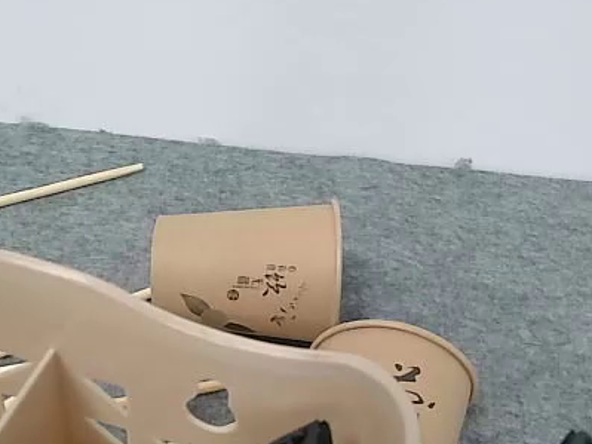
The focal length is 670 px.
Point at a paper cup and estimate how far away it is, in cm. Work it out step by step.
Position in the image: (233, 271)
Opposite edges: (151, 275), (341, 270)
Apparent span = √((341 - 151)² + (275 - 270)²) = 190 px
Actual span ≈ 9.6 cm
Distance = focal length · actual span / apparent span = 670 · 9.6 / 190 = 33.9 cm
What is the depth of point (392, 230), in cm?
43.7
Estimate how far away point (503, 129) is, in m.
0.54
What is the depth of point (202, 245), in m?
0.35
